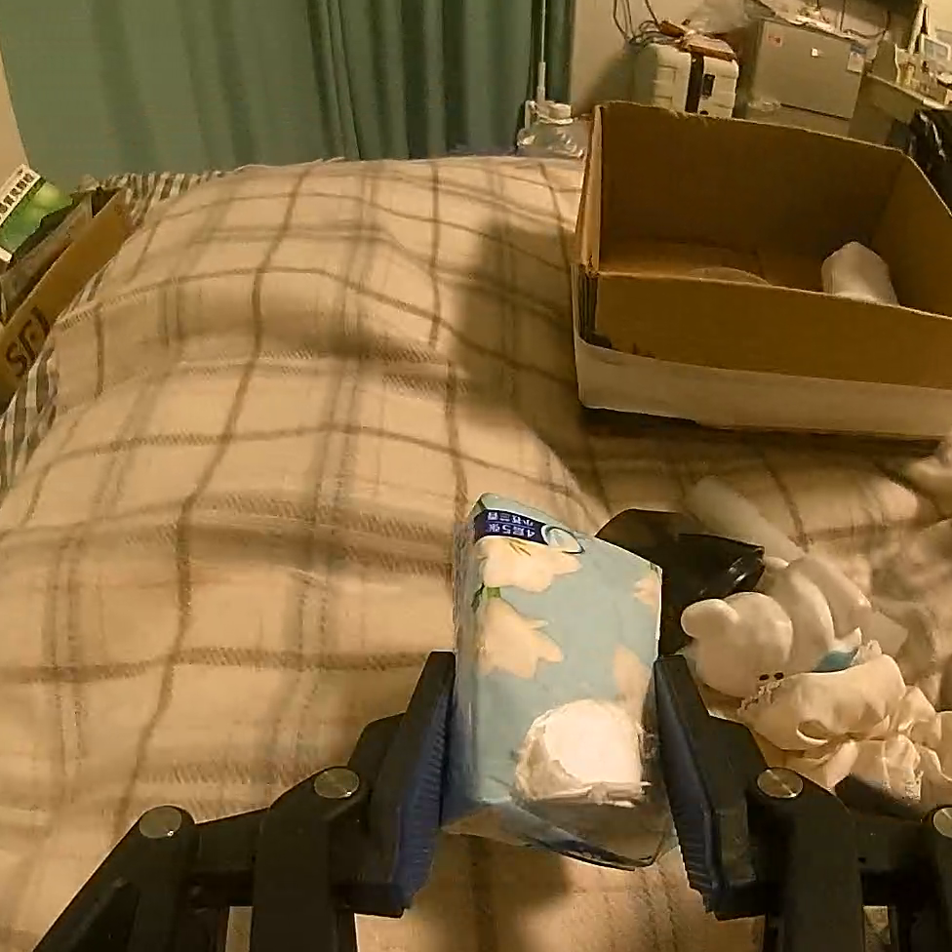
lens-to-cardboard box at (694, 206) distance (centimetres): 36.7
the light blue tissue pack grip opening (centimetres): 3.6
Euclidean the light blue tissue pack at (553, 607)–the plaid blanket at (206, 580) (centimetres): 12.8
